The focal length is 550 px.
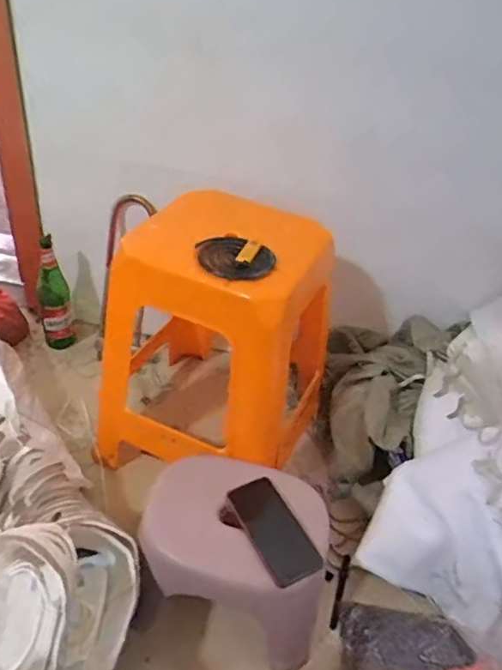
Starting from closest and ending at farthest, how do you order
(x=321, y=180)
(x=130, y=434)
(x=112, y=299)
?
(x=112, y=299) < (x=130, y=434) < (x=321, y=180)

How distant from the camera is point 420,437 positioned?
1.092m

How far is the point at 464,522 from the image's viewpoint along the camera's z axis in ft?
3.048

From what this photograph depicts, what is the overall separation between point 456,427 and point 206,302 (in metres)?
0.583

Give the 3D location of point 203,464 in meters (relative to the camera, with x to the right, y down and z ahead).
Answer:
(-0.071, 0.195, 0.833)

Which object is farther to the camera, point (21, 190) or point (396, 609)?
point (21, 190)

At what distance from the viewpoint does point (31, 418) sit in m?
1.116

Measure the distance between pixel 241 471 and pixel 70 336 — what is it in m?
0.705

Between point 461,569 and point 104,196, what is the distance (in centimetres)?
102.8

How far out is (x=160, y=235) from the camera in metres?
0.874

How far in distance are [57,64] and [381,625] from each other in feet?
3.895

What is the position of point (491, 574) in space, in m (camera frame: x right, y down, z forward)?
(0.386, 0.385, 0.896)

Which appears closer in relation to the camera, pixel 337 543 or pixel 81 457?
pixel 337 543

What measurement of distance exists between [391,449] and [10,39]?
1.065 meters

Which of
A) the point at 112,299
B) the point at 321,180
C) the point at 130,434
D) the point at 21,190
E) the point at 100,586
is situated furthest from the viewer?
the point at 321,180

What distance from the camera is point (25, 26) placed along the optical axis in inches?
40.77

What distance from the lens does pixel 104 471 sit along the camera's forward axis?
43.10 inches

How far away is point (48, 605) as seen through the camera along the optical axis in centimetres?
67.7

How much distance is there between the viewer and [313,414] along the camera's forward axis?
1261mm

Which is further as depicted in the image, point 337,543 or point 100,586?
point 337,543

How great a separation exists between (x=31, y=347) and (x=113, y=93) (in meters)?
0.631

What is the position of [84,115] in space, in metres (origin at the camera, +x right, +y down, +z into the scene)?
(-0.350, -0.463, 1.153)

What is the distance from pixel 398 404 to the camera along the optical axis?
114.7cm
